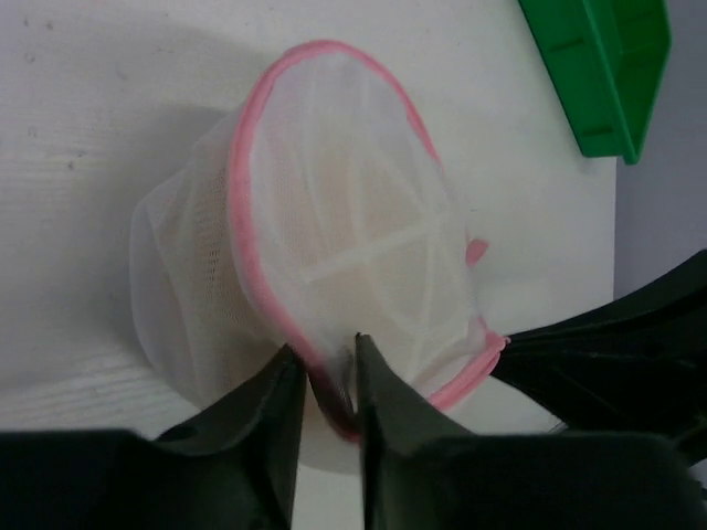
<question>Can you measure the surface at 572,22 to the surface at 351,402?</question>
<answer>0.459 m.</answer>
<question>Distance between the surface at 479,247 and the surface at 537,264 please</question>
<answer>0.127 m.</answer>
<question>Estimate the distance between the camera and the surface at 479,247.</question>
<answer>0.406 m.</answer>
<question>Distance from the surface at 297,222 to the surface at 542,353?</question>
<answer>0.138 m.</answer>
<question>Distance from camera to the surface at 572,22 minus distance to the surface at 305,207: what is it?</question>
<answer>0.243 m.</answer>
<question>How far into the scene is the surface at 537,264, counting from the camera?</question>
<answer>0.494 m.</answer>
